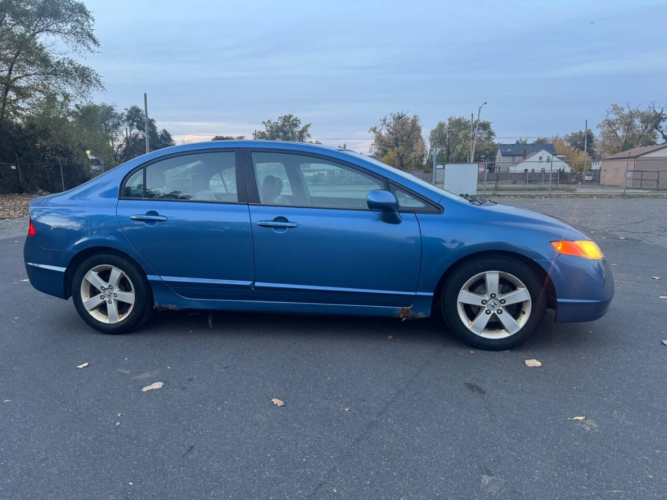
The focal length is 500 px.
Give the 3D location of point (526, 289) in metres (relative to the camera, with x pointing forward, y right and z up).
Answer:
(3.75, 1.45, -0.30)

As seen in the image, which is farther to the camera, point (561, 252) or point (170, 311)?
point (170, 311)

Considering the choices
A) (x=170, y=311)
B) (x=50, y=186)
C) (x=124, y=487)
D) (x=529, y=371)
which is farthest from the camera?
(x=50, y=186)

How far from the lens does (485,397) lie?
3.15 meters

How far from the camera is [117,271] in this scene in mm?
4184

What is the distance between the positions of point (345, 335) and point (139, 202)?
2.07 meters

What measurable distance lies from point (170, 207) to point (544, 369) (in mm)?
3156

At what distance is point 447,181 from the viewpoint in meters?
23.6

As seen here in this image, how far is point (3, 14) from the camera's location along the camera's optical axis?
26.0 m

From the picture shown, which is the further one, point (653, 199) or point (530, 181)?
point (530, 181)

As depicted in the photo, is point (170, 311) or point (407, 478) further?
point (170, 311)

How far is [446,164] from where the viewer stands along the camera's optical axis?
23.8 metres

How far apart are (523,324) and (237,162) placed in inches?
103

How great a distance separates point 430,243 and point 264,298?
1405mm

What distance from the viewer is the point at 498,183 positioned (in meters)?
44.2

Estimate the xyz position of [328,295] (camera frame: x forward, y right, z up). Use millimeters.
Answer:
(3980, -40, -365)

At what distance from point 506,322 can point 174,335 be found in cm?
275

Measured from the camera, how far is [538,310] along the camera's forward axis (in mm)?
3746

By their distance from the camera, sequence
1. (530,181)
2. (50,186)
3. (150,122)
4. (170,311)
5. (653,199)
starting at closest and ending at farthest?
(170,311) < (653,199) < (50,186) < (530,181) < (150,122)

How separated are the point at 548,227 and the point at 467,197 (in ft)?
2.95

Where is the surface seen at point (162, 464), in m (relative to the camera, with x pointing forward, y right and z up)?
(2.47, -0.85, -1.07)

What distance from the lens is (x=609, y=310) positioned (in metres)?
5.01

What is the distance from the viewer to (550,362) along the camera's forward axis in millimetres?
3695
